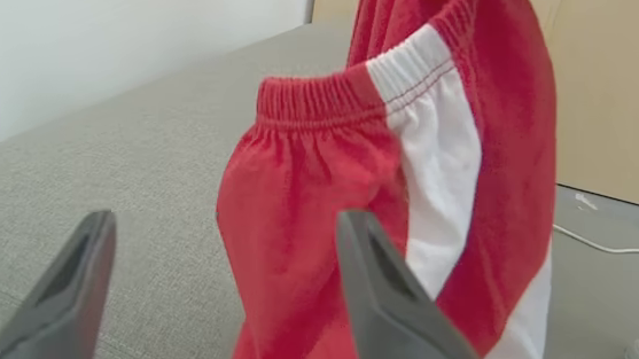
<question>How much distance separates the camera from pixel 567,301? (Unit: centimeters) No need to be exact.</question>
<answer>107 cm</answer>
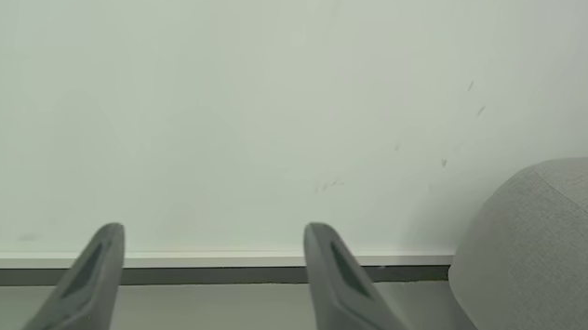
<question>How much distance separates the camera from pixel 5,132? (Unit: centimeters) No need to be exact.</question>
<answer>57 cm</answer>
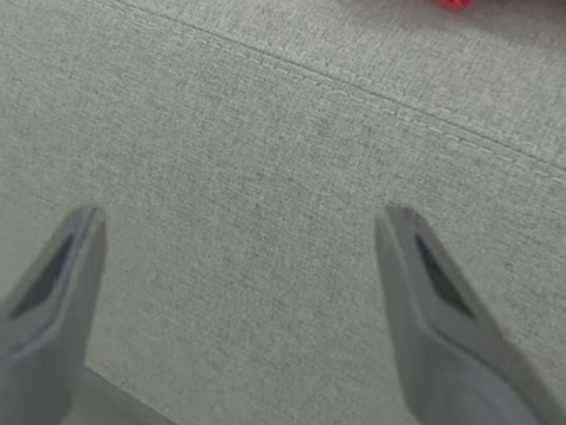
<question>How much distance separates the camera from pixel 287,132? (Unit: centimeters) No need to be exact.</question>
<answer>27 cm</answer>
